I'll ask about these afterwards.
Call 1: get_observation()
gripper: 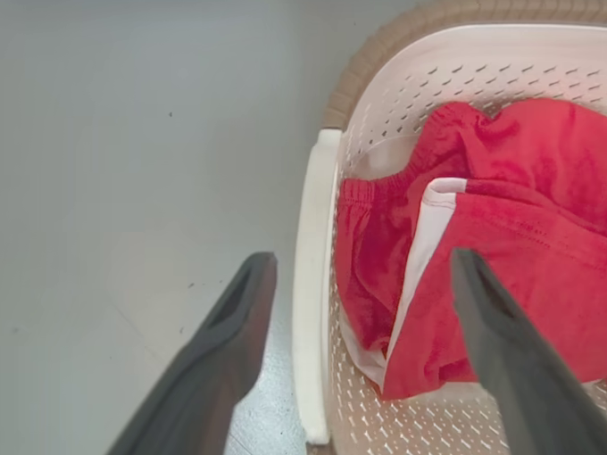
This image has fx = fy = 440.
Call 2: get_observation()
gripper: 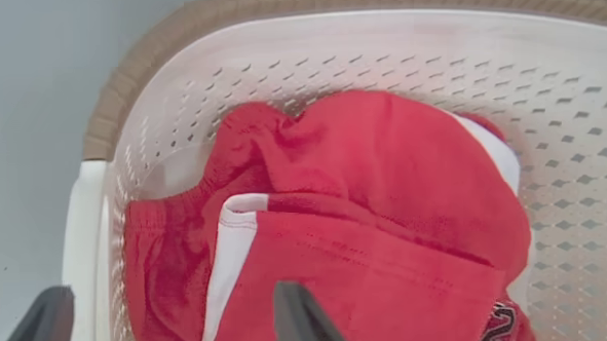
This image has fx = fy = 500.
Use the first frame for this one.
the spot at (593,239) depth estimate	0.209 meters
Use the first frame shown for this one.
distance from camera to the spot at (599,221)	0.224 meters
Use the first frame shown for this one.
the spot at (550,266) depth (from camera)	0.209 meters
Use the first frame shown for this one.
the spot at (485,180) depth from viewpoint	0.223 meters
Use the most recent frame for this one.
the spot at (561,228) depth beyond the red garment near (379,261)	0.075 meters
